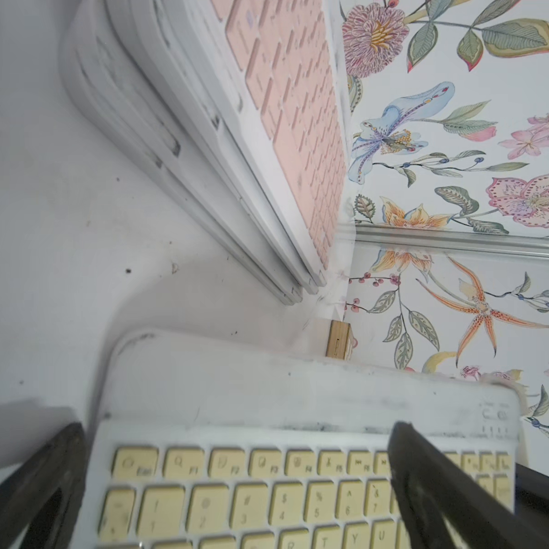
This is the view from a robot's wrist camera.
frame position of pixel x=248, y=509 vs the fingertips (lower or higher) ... lower
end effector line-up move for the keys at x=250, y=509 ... right 4 mm and down 52 mm
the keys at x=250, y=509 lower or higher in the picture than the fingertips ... lower
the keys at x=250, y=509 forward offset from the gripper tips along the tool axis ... 8 mm
